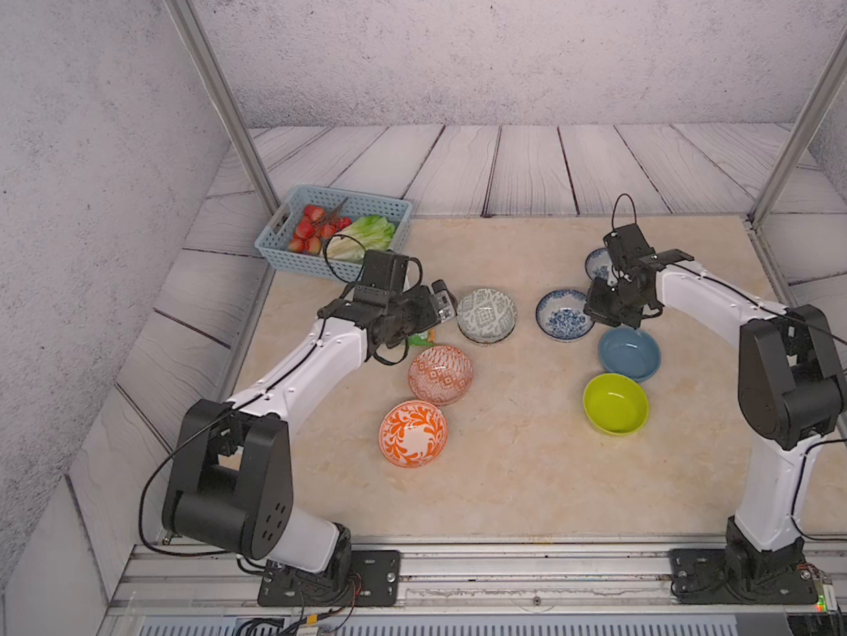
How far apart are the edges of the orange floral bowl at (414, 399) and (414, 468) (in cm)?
11.0
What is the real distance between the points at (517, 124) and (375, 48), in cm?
32.2
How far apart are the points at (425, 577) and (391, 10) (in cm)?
93.5
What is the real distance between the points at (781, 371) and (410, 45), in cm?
80.8
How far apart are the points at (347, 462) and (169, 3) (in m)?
0.83
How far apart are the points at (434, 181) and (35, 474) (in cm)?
83.9
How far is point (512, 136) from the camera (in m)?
1.10
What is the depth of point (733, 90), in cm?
101.6
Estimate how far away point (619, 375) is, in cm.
91.6
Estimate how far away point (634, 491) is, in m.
0.83
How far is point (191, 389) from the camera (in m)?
0.92
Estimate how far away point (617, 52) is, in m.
0.96
